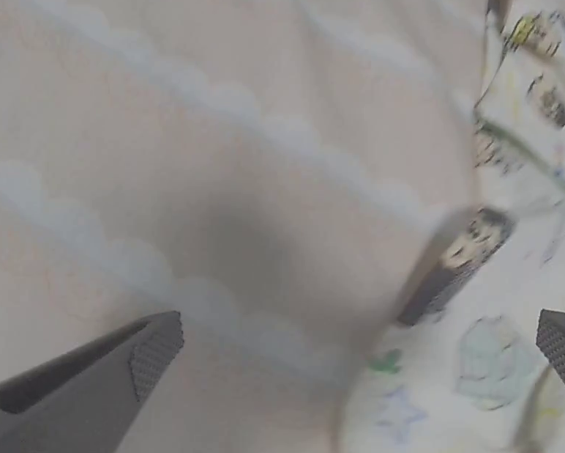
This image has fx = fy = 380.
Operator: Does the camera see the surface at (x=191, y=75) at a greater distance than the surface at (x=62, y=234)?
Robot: Yes
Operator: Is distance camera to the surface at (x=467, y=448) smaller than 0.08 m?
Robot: No
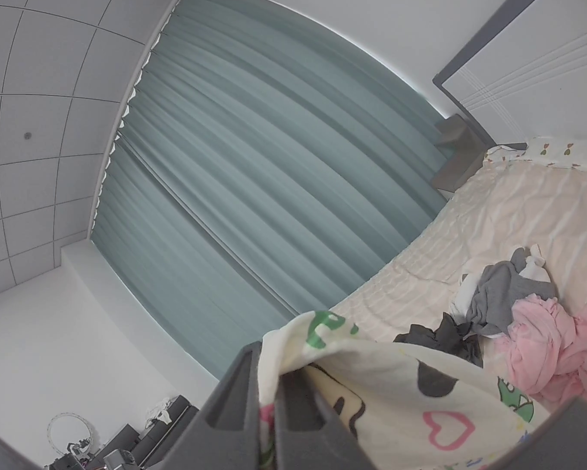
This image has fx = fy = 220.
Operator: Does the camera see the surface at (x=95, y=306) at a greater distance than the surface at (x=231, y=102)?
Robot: Yes
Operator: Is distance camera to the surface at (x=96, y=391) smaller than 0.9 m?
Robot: No
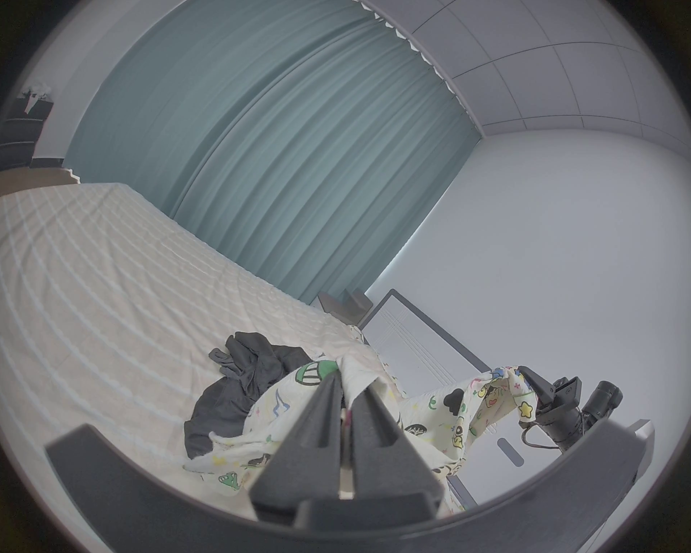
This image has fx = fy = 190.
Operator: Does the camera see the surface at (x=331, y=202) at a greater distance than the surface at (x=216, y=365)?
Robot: Yes
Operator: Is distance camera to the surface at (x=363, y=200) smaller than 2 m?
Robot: Yes
